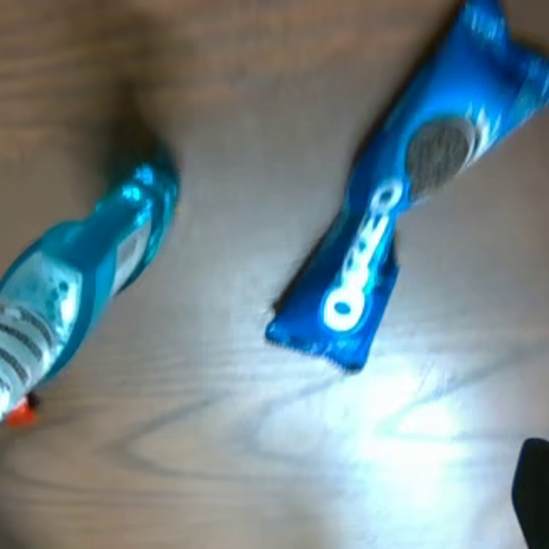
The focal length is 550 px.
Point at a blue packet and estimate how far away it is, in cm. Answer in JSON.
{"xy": [486, 83], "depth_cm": 23.7}
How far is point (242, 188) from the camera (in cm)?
30.6
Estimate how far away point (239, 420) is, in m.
0.37
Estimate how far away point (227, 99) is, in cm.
28.7
